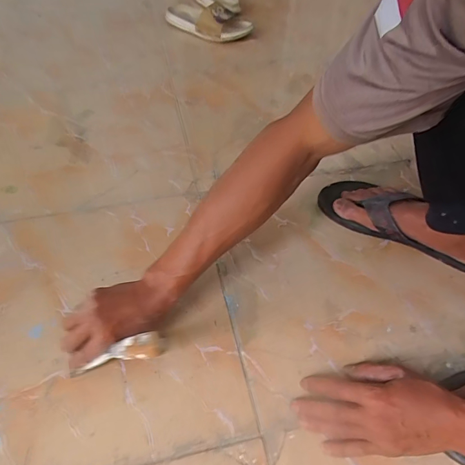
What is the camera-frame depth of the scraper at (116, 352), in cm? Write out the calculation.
Edge pixels: (70, 371), (162, 350)
Physical size parallel to the image plane ≈ 10.7 cm
Size in the image = √((162 - 70)² + (371 - 350)²) = 94 px
Focal length ≈ 360 px
Distance from the camera = focal length · physical size / size in the image = 360 · 10.7 / 94 = 41.0 cm
